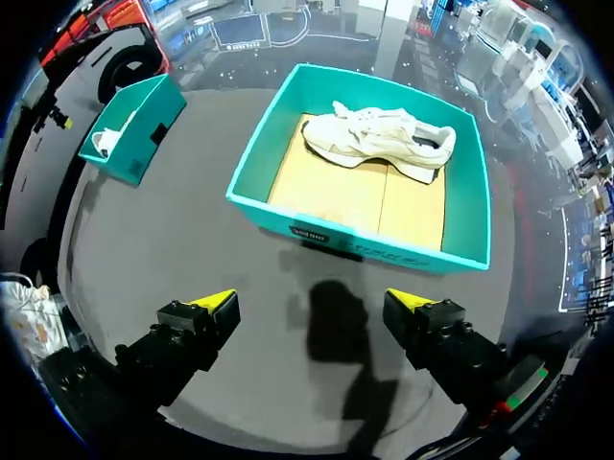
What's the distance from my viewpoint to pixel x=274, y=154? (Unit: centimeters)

34.4 cm

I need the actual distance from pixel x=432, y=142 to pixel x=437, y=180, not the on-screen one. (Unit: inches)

3.4 in

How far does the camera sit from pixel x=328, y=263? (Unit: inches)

13.6 in

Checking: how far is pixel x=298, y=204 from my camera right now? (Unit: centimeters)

36.8 cm

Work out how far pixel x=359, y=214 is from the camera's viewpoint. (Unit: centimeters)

35.8 cm

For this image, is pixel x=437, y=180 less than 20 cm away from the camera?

no

